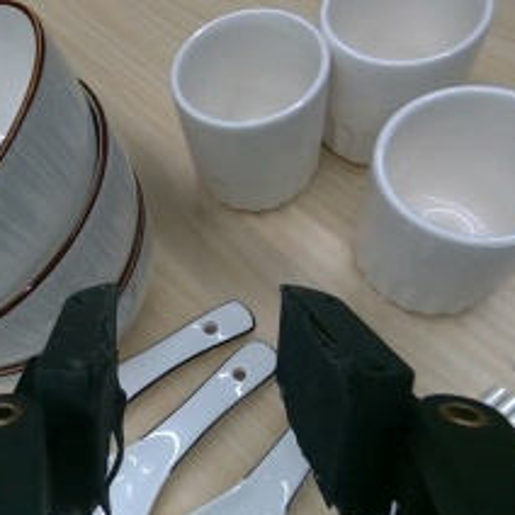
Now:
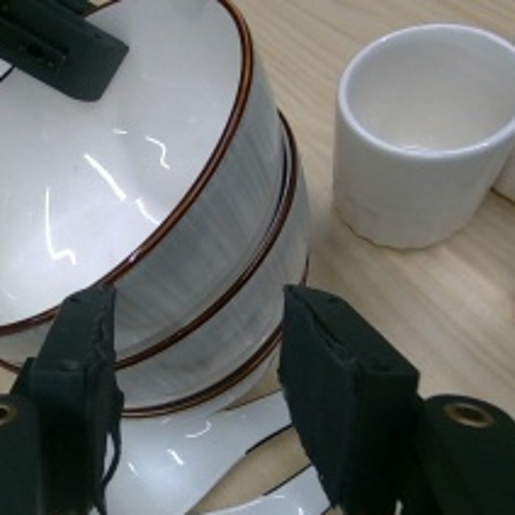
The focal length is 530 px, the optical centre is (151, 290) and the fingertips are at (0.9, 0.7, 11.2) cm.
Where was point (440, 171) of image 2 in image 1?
[258, 138]
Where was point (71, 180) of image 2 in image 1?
out of view
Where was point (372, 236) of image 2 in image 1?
[229, 202]
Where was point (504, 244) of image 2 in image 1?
[342, 198]
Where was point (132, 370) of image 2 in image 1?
out of view
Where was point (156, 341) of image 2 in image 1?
[5, 302]
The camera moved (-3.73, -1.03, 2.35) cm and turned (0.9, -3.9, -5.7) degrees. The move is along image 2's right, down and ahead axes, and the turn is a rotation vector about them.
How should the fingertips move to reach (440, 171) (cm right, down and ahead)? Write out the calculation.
In image 1: (258, 138)
Lens distortion: small
Corrected for the turn = (258, 138) rotated by (-0.9, 3.9, 5.7) degrees = (310, 158)
Shift in x = 310 - 440 = -130 px
Pixels from centre = 310 - 151 = 159 px
Depth = (focal length * move right - pixels from centre * move ahead) / shift = (530 * (-3.73) - 159 * 2.35) / (-130) = (-1976.9 - 373.65) / (-130) = -2350.55 / (-130) = 18.1 cm
Right of the camera = (x - centre x) * depth / focal length = (440 - 151) * 18.1 / 530 = 9.9 cm
Down from the camera = (y - centre y) * depth / focal length = (171 - 290) * 18.1 / 530 = -4.1 cm
From the fingertips = (right, down, depth) - fingertips = (9.9, -4.1, 18.1) - (0.9, 0.7, 11.2) = (9.0, -4.8, 6.9) cm
Between the fingers? no
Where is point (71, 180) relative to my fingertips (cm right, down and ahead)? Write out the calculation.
In image 1: out of view, so can't triangulate
Depth ≈ 19.5 cm
Right of the camera = (x - centre x) * depth / focal length = (71 - 151) * 19.5 / 530 = -2.9 cm
Down from the camera = (y - centre y) * depth / focal length = (180 - 290) * 19.5 / 530 = -4.0 cm
From the fingertips = (right, down, depth) - fingertips = (-2.9, -4.0, 19.5) - (0.9, 0.7, 11.2) = (-3.8, -4.7, 8.3) cm
Between the fingers? no
